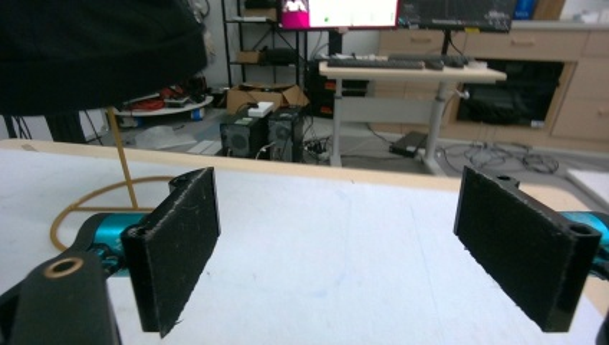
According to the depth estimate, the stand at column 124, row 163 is 0.33 meters from the camera.
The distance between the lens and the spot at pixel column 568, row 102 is 2.24 meters.
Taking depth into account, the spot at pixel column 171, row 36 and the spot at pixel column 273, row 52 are 2.97 meters apart.
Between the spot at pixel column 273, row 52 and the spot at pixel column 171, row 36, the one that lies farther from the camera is the spot at pixel column 273, row 52.
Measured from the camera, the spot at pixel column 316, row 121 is 2.92 meters away.
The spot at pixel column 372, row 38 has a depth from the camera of 2.85 meters.
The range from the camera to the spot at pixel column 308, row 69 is 2.80 meters.
